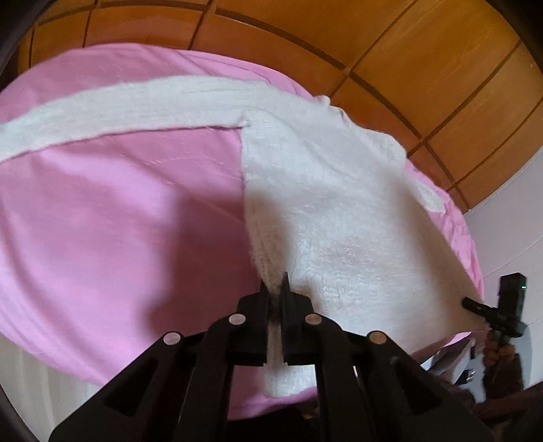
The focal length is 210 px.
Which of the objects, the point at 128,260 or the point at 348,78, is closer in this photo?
the point at 128,260

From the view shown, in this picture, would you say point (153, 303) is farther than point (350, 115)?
No

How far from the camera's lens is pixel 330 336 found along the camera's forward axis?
0.239 ft

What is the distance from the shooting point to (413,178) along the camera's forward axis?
0.613 meters

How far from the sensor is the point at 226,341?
70 millimetres

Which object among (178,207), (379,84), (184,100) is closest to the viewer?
(178,207)

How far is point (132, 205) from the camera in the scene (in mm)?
173

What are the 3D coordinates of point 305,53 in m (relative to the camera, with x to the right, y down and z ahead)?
(0.095, -0.471, 0.417)

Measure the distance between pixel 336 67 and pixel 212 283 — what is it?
0.613 meters

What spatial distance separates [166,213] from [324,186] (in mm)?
223

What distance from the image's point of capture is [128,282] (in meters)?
0.146

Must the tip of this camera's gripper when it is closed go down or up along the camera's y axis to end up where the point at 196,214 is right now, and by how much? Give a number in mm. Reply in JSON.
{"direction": "up", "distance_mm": 48}

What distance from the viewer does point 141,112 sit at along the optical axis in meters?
0.225

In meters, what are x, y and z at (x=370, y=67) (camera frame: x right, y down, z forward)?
(0.288, -0.459, 0.421)

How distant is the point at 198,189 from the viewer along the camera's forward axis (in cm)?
21.6

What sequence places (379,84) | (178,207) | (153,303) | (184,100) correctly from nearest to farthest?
(153,303)
(178,207)
(184,100)
(379,84)

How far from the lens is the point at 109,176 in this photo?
0.546ft

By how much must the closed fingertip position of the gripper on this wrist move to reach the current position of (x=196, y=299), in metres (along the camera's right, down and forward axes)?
(-0.065, 0.029, 0.039)

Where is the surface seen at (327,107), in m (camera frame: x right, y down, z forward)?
(0.139, -0.293, 0.441)

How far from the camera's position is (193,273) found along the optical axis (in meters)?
0.179

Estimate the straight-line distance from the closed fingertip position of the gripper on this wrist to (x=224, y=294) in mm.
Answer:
71

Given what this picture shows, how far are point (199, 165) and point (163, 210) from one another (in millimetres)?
75

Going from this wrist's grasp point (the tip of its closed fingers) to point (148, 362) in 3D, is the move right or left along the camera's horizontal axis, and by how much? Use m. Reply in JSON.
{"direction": "left", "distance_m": 0.043}

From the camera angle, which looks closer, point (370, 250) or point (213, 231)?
point (213, 231)

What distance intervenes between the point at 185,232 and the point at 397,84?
27.45 inches

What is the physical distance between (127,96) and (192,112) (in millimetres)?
116

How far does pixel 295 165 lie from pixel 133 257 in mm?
242
